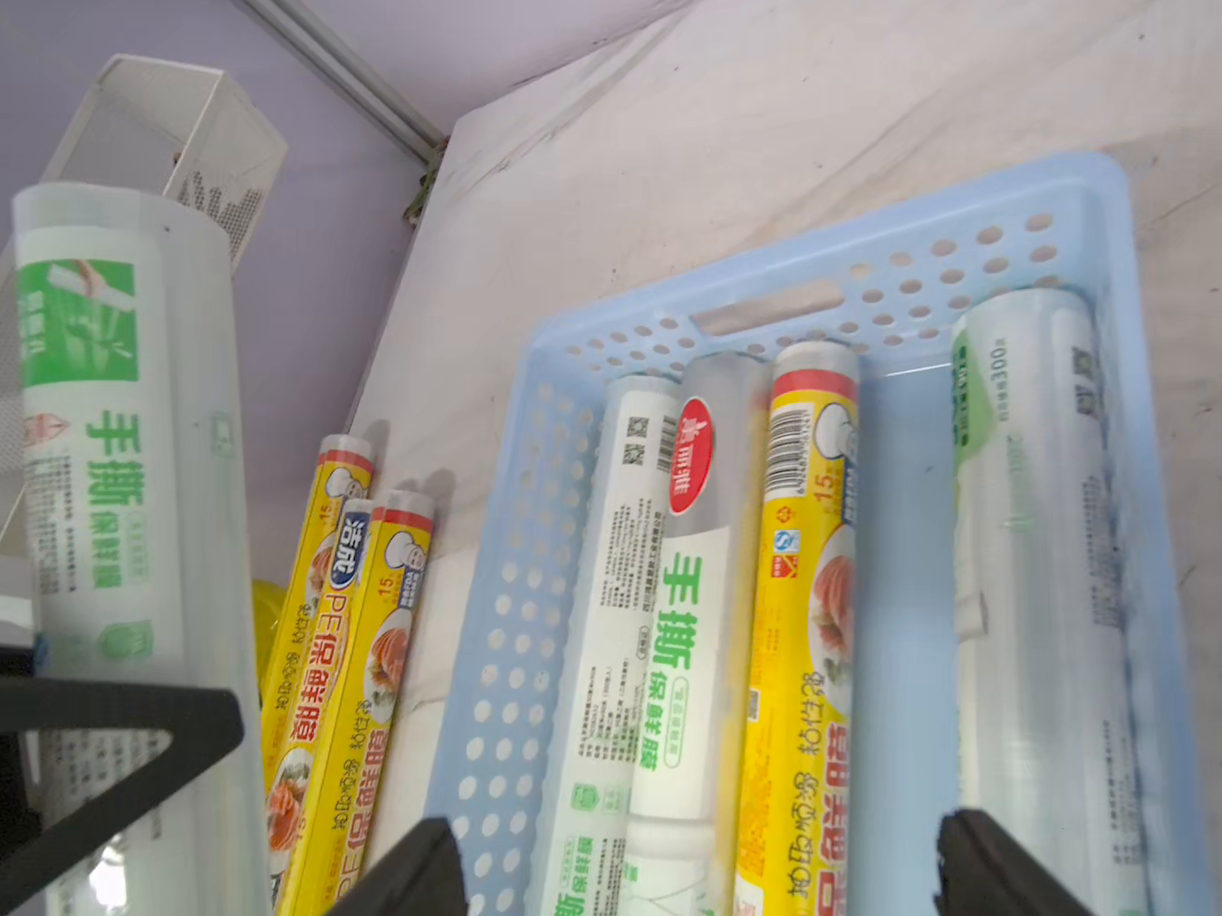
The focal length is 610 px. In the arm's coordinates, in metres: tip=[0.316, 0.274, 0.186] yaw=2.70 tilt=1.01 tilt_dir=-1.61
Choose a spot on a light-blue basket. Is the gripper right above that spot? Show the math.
Light-blue basket: pixel (1034, 226)
Spot straight below the gripper: (942, 821)
Gap right in the picture ≈ 0.072 m
Gap up in the picture ≈ 0.167 m
Picture right, in the arm's axes = (cos(yaw), sin(yaw)) = (cos(2.70), sin(2.70)) = (-0.904, 0.427)
Picture up, in the arm's axes = (-sin(yaw), cos(yaw)) = (-0.427, -0.904)
Move = gap right · picture right + gap up · picture up = 0.072 · (-0.904, 0.427) + 0.167 · (-0.427, -0.904) = (-0.136, -0.120) m
New position = tip + move = (0.316, 0.274) + (-0.136, -0.120) = (0.180, 0.154) m
Length of the move = √((-0.136)² + (-0.120)²) = 0.181 m
Lined up (within 0.02 m)? 0.181 ≥ 0.02, so no
